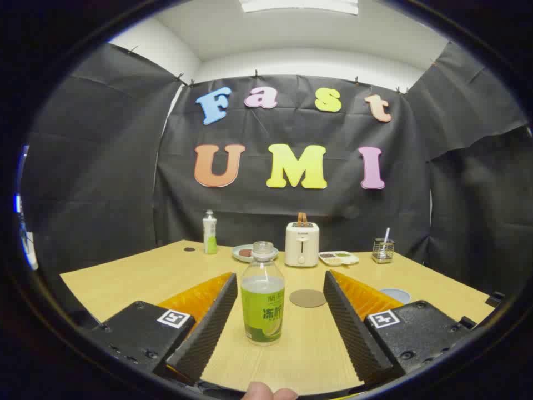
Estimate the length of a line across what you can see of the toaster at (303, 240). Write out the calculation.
True size ≈ 12.1 cm
Edges: (285, 240), (319, 240)
Size in pixels = 319 - 285 = 34 px
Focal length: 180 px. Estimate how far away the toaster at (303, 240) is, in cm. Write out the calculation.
Distance = focal length × true size / size in pixels = 180 × 12.1 / 34 = 64.1 cm
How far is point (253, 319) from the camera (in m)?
0.178
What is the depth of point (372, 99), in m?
0.957
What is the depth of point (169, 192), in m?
0.879
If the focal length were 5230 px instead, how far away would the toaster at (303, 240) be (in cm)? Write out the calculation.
Distance = focal length × true size / size in pixels = 5230 × 12.1 / 34 = 1861.3 cm
